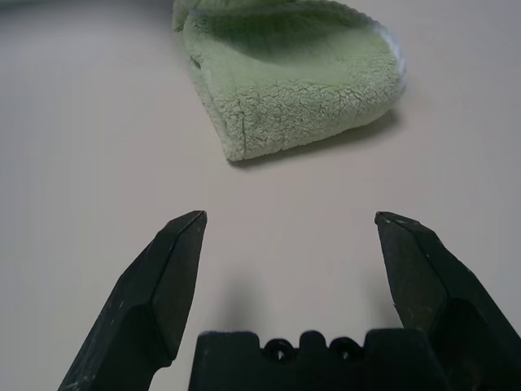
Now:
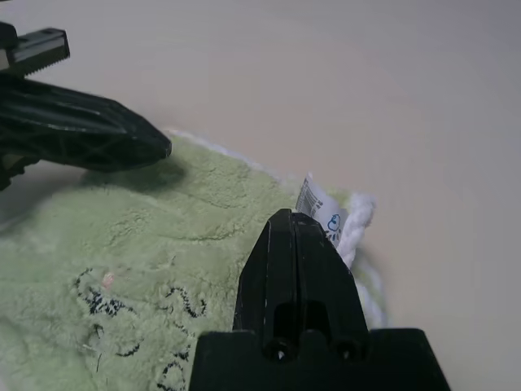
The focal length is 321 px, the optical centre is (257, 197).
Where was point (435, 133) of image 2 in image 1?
[487, 39]
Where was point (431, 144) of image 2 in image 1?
[476, 44]
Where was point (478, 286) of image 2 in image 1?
[447, 116]
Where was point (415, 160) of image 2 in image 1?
[454, 49]
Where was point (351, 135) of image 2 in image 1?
[414, 21]
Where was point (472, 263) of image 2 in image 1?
[452, 106]
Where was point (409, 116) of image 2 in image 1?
[473, 24]
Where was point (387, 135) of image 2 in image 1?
[444, 29]
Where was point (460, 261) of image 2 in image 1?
[444, 103]
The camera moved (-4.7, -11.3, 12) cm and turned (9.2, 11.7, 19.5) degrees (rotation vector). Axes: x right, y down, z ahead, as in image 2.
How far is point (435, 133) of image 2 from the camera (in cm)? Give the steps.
Same point in image 1: (487, 39)
Lens distortion: small
Corrected for the turn = (487, 39) rotated by (-9.2, -11.7, -19.5) degrees = (343, 64)
Disparity in x = 343 − 435 = -92 px
Pixels from centre = 343 − 257 = 86 px
Depth = (focal length × move right − pixels from centre × move ahead) ÷ disparity = (321 × (-4.7) − 86 × 12) ÷ (-92) = (-1508.7 − 1032) ÷ (-92) = -2540.7 ÷ (-92) = 27.6 cm
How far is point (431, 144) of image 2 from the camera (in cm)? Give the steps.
Same point in image 1: (476, 44)
Lens distortion: small
Corrected for the turn = (476, 44) rotated by (-9.2, -11.7, -19.5) degrees = (337, 70)
Disparity in x = 337 − 431 = -94 px
Pixels from centre = 337 − 257 = 80 px
Depth = (focal length × move right − pixels from centre × move ahead) ÷ disparity = (321 × (-4.7) − 80 × 12) ÷ (-94) = (-1508.7 − 960) ÷ (-94) = -2468.7 ÷ (-94) = 26.3 cm
